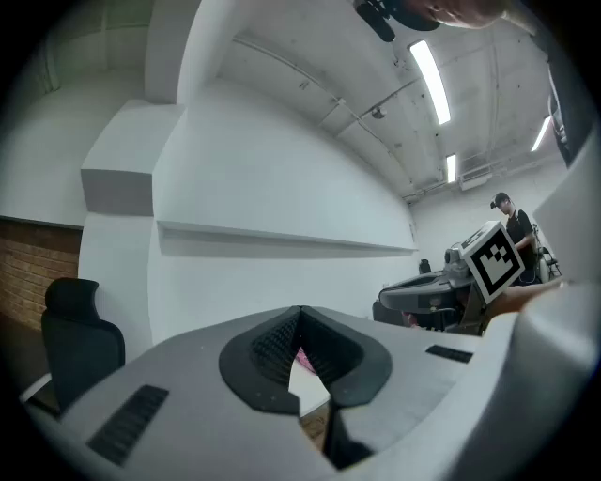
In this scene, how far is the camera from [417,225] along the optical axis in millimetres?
3458

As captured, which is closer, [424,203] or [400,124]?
[400,124]

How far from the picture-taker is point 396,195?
291.0 centimetres

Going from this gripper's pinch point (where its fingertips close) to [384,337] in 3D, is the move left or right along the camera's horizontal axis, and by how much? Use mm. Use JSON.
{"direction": "right", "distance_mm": 36}

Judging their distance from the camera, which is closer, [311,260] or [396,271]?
[311,260]

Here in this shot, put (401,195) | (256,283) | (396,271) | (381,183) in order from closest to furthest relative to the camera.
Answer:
(256,283)
(396,271)
(381,183)
(401,195)

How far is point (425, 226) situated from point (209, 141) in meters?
4.926

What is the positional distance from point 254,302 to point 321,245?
2.401 ft

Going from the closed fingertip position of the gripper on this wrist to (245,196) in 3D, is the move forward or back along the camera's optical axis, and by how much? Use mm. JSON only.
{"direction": "forward", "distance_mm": 673}

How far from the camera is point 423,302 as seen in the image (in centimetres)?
13.8

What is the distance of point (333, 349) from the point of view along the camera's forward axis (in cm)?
6.9

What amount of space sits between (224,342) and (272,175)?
3.349ft

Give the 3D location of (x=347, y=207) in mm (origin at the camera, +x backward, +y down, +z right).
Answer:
(-1392, -318, 494)

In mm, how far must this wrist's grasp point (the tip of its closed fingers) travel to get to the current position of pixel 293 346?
36

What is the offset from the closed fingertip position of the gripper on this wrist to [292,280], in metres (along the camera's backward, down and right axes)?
(-0.900, 0.256, -0.060)

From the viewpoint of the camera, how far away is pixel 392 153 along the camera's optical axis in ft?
6.773

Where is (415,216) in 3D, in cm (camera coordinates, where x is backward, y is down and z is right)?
(-353.5, -64.7, 346.6)

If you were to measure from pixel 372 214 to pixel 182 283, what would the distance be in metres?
1.991

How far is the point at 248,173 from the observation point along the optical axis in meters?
0.829

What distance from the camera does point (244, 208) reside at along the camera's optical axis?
2.506 ft

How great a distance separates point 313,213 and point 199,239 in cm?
78.8

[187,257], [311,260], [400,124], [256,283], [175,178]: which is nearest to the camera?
[175,178]

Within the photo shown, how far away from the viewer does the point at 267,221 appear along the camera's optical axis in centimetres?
82.7

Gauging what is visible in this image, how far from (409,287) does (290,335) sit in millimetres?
192

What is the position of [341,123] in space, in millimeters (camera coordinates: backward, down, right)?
(-1605, -1586, 575)

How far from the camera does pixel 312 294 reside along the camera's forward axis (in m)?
1.080
